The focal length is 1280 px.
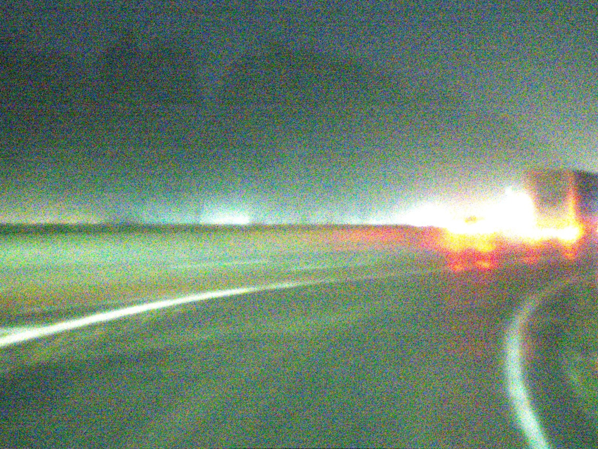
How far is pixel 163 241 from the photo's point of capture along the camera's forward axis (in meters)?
45.0

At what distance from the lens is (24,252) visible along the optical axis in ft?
124

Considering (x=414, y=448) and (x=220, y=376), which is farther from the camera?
(x=220, y=376)

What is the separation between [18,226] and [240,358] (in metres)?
29.0

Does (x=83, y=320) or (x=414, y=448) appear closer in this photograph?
(x=414, y=448)

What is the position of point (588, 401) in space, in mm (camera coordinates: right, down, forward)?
(2428, 1477, 10744)

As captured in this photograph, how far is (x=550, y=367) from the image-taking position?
41.3 ft

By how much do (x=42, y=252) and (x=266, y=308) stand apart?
20853 mm

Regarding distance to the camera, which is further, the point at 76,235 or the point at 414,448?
the point at 76,235

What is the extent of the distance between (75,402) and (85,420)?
2.36ft

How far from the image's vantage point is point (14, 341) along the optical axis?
1374 cm

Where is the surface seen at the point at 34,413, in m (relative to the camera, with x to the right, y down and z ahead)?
(-1.90, 1.35, 9.20)

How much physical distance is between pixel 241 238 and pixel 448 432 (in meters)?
41.3

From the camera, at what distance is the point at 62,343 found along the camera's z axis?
1406 centimetres

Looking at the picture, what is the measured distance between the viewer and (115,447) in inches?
309

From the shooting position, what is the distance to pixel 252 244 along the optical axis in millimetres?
51249

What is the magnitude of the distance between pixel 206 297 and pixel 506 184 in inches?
1860

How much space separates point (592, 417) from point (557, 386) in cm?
127

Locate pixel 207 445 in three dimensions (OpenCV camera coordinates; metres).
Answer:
(-0.58, 1.39, 8.16)

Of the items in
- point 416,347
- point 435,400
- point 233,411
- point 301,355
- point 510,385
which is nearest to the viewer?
point 233,411

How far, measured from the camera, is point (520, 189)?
220ft

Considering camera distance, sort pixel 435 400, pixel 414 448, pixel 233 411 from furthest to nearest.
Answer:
pixel 435 400 → pixel 233 411 → pixel 414 448

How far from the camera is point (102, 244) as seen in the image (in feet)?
135
